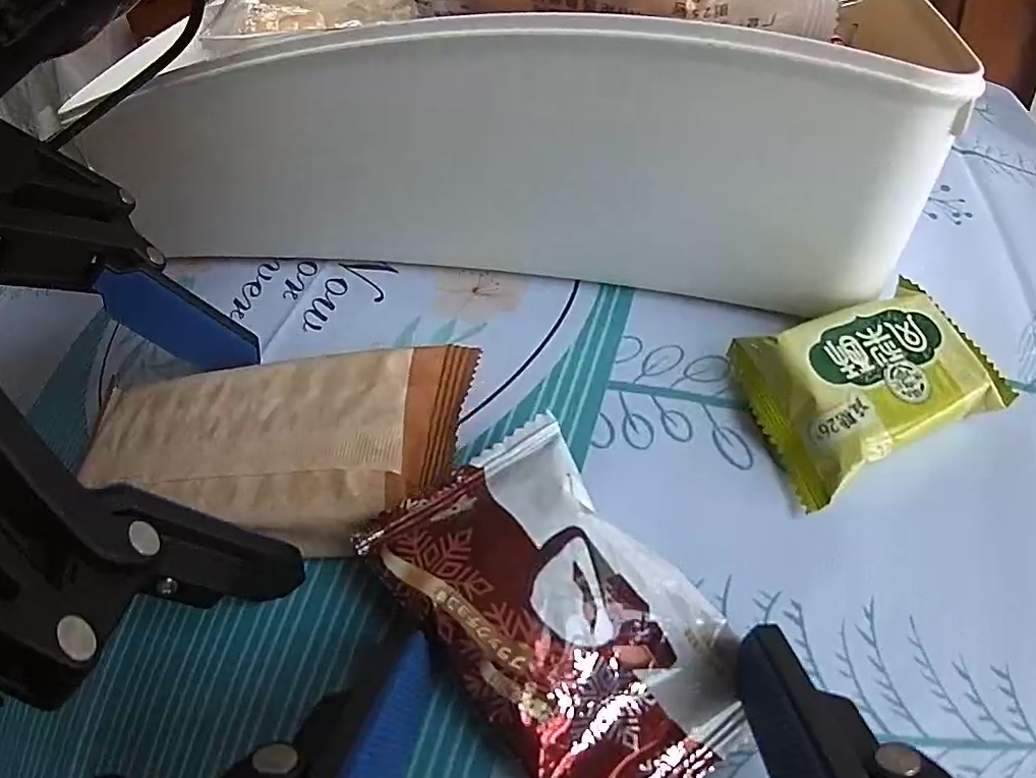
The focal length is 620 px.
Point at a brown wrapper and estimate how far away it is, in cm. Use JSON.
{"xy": [595, 661], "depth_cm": 10.9}
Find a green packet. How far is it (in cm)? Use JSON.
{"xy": [850, 385], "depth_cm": 13.8}
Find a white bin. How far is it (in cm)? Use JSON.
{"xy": [765, 169], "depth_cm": 12.7}
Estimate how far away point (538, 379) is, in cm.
16.5
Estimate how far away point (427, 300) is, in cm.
18.4
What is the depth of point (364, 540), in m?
0.123
